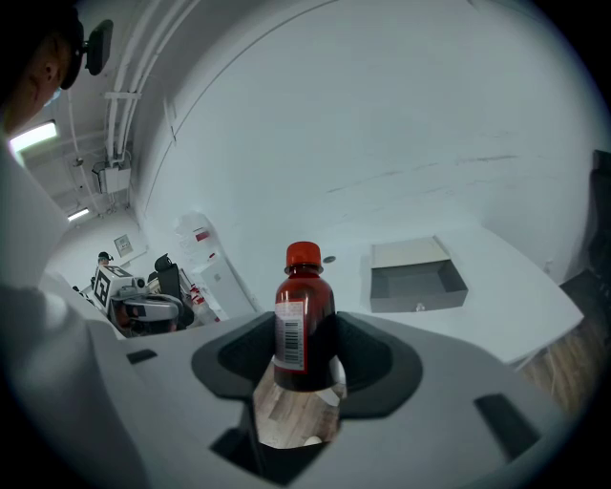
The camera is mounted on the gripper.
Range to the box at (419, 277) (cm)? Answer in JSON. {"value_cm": 31.9}
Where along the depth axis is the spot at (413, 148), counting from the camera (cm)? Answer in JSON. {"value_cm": 40.0}
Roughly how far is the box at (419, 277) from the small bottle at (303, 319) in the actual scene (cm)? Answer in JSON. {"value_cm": 38.0}
